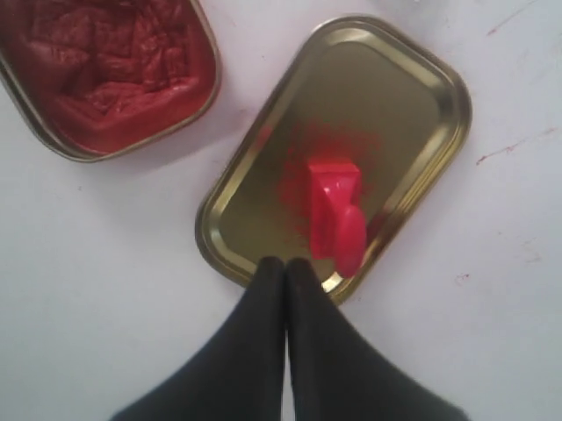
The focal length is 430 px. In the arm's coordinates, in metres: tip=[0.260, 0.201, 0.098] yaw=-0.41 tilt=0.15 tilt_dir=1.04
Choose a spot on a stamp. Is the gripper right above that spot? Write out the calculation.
Stamp: pixel (335, 205)
Spot straight below the gripper: (276, 223)
Gap right in the image ≈ 0.021 m
Gap up in the image ≈ 0.020 m
Image right, in the arm's axes = (cos(yaw), sin(yaw)) = (cos(-0.41), sin(-0.41)) = (0.917, -0.399)
Image up, in the arm's axes = (-sin(yaw), cos(yaw)) = (0.399, 0.917)
Move = gap right × image right + gap up × image up = 0.021 × (0.917, -0.399) + 0.020 × (0.399, 0.917) = (0.027, 0.010) m
Target = tip + move = (0.260, 0.201) + (0.027, 0.010) = (0.287, 0.211) m
Length of the move = √(0.027² + 0.010²) = 0.029 m
Lined up (within 0.02 m)? 0.029 ≥ 0.02, so no
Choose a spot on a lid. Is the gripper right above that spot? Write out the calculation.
Lid: pixel (378, 96)
Spot straight below the gripper: (276, 223)
Gap right in the image ≈ 0.045 m
Gap up in the image ≈ 0.061 m
Image right, in the arm's axes = (cos(yaw), sin(yaw)) = (cos(-0.41), sin(-0.41)) = (0.917, -0.399)
Image up, in the arm's axes = (-sin(yaw), cos(yaw)) = (0.399, 0.917)
Move = gap right × image right + gap up × image up = 0.045 × (0.917, -0.399) + 0.061 × (0.399, 0.917) = (0.066, 0.038) m
Target = tip + move = (0.260, 0.201) + (0.066, 0.038) = (0.326, 0.239) m
Length of the move = √(0.066² + 0.038²) = 0.076 m
Lined up (within 0.02 m)? 0.076 ≥ 0.02, so no
